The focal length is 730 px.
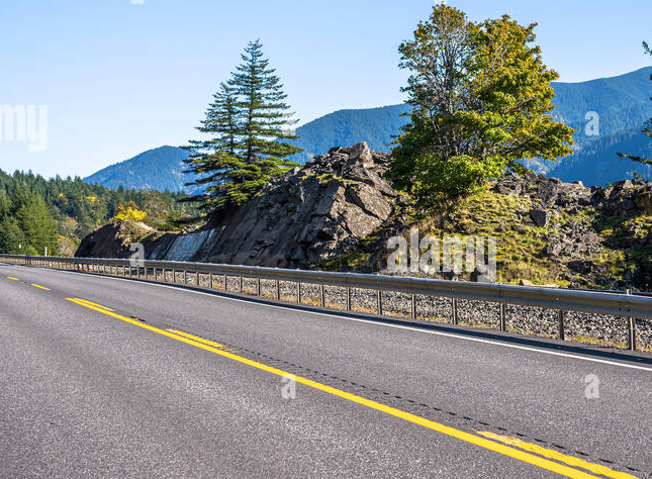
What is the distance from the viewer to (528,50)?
43340 millimetres

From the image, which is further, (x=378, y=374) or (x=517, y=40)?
(x=517, y=40)

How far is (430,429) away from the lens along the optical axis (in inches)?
241

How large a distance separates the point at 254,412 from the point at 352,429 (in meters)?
1.24

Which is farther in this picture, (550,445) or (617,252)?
(617,252)

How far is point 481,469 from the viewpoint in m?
4.98

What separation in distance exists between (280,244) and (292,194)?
3936 mm

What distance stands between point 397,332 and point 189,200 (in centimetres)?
4454

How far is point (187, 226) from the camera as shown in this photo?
6305cm

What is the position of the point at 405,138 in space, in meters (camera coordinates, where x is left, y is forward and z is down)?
(-4.04, 36.70, -4.97)

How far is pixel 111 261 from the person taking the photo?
1691 inches

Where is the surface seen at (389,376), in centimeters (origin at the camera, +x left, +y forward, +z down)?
(-77, 870, 165)

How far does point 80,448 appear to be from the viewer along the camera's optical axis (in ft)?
20.3

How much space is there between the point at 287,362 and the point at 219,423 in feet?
10.9

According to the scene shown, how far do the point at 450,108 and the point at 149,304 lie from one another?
22238mm

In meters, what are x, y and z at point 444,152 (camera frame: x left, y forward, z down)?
(-5.93, 36.44, -4.34)

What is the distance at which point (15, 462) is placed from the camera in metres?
5.90

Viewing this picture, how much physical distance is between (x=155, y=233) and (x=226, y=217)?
13121 millimetres

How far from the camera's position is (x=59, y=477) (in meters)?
5.43

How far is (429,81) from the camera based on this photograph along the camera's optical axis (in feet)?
123

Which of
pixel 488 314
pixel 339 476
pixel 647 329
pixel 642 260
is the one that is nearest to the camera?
pixel 339 476

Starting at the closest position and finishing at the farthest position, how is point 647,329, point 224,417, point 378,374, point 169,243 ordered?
point 224,417 < point 378,374 < point 647,329 < point 169,243
